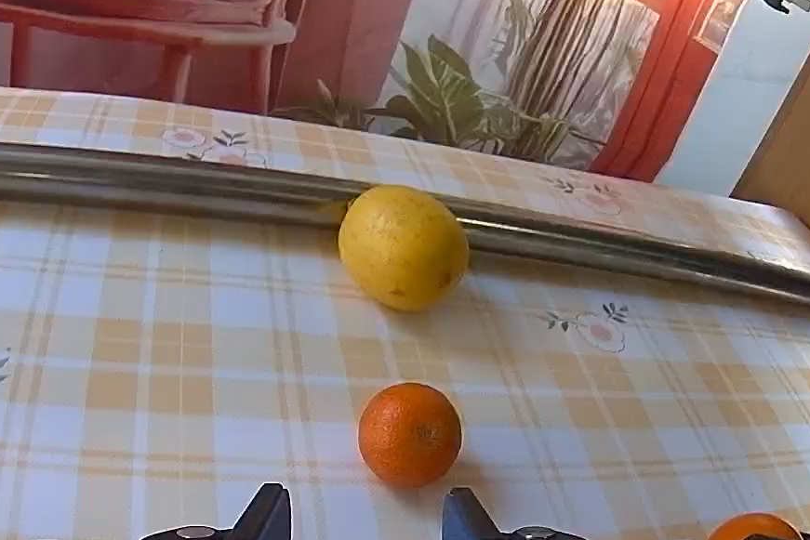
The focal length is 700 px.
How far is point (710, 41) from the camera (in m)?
0.710
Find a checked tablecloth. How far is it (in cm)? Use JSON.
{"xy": [97, 359], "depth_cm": 26.0}
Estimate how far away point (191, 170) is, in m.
0.326
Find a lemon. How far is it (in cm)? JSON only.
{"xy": [403, 245], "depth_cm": 29.8}
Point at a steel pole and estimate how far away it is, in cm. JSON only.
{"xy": [190, 177], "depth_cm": 32.5}
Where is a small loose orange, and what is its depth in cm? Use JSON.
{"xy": [409, 434], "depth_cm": 24.3}
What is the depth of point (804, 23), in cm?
81.4
